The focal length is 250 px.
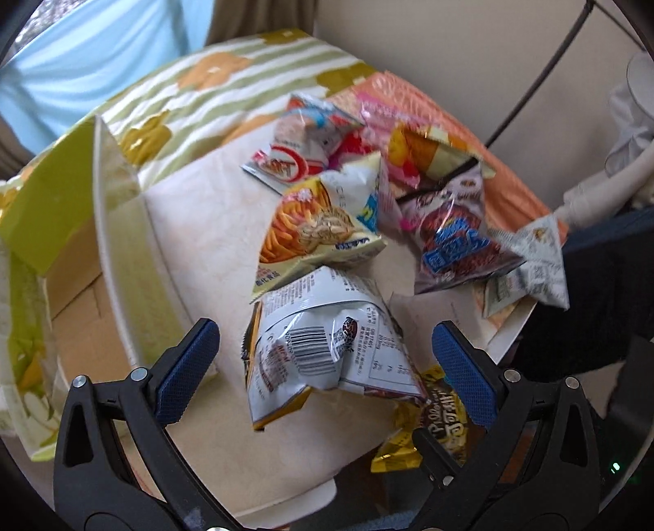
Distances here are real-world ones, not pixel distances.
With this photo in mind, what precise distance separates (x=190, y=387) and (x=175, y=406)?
0.013 m

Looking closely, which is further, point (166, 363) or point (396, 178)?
point (396, 178)

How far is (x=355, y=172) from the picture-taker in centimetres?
19.7

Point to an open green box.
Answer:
(61, 204)

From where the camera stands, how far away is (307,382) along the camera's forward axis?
105mm

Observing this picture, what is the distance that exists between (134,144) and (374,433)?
0.799 m

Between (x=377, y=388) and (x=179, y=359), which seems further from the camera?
(x=377, y=388)

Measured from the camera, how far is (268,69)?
0.635 m

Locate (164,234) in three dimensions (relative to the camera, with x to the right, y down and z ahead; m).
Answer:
(-0.177, -0.019, 0.232)

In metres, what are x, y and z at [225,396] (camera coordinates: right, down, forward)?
(-0.089, 0.126, 0.179)

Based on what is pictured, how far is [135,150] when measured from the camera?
1.591 ft

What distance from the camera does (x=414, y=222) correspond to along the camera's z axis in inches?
8.58

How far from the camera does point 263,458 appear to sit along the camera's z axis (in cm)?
15.8

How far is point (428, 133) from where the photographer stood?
0.212m

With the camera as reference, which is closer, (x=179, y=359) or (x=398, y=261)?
(x=179, y=359)

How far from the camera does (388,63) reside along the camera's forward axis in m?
0.703

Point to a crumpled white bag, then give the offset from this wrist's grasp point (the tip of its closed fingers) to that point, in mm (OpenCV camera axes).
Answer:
(323, 347), offset (-2, 10, -18)

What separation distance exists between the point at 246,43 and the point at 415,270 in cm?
105.8

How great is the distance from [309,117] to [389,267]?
16.9 cm
